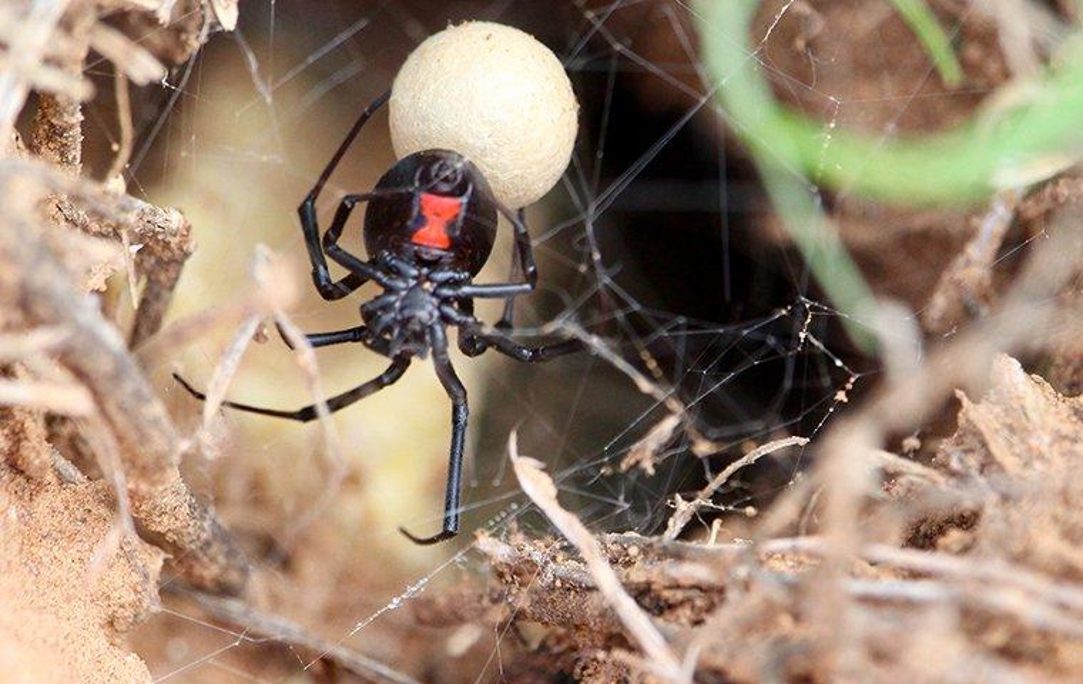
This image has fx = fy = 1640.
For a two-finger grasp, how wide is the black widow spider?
roughly 2.4 centimeters

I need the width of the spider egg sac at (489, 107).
roughly 1.2 centimeters

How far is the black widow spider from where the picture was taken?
The depth is 10.9 centimeters.

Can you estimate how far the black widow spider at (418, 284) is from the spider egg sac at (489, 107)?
Roughly 1.4 centimeters in a straight line.

